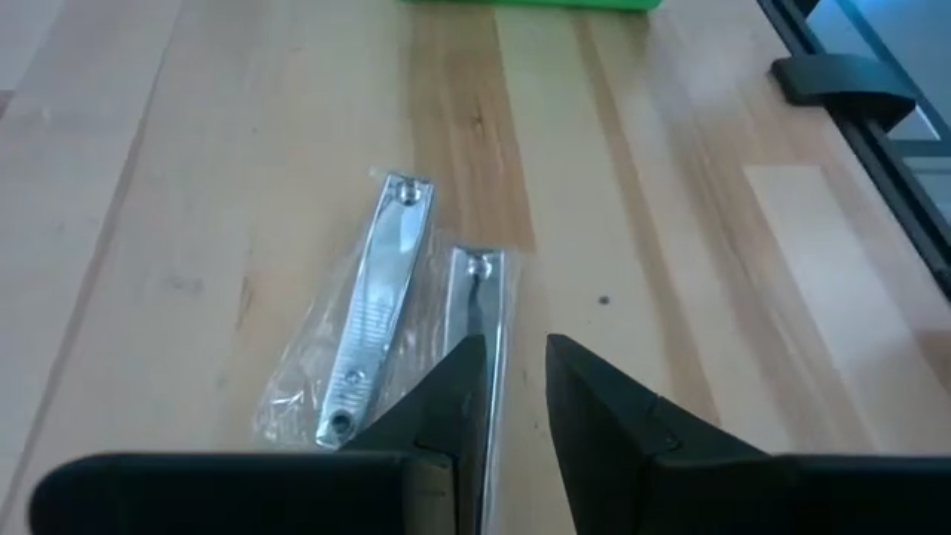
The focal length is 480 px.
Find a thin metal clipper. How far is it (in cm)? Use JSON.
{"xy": [407, 195], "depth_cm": 15.1}
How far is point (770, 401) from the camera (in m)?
0.139
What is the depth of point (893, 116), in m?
0.216
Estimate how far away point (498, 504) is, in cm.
11.9
